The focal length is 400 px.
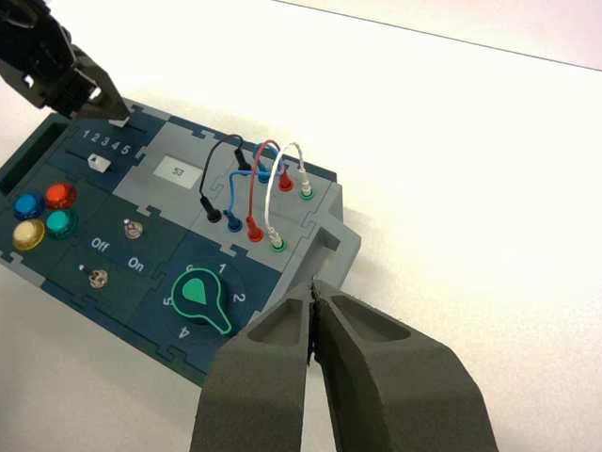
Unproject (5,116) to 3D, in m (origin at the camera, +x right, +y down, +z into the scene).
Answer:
(-0.453, -0.168, 0.592)

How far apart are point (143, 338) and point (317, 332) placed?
0.254 m

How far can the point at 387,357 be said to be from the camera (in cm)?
8.1

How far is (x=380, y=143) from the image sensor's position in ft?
1.634

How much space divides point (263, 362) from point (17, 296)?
509 millimetres

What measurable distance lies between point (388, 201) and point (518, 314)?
0.573 ft

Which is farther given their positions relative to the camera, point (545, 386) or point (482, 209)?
point (482, 209)

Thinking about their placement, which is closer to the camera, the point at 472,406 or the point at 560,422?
the point at 472,406

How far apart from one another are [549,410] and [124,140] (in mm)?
489

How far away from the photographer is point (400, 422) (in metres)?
0.071

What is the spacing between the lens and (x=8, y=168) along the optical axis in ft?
1.380

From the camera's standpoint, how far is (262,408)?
0.070 m

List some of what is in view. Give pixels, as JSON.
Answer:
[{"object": "knob", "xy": [118, 121]}]

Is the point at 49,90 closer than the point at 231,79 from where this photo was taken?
Yes

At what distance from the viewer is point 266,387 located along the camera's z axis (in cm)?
7.1

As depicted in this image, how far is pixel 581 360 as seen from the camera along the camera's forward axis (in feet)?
1.228

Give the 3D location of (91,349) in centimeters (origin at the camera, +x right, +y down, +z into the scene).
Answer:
(-22.6, 13.4, 42.4)

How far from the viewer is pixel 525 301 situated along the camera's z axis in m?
0.401
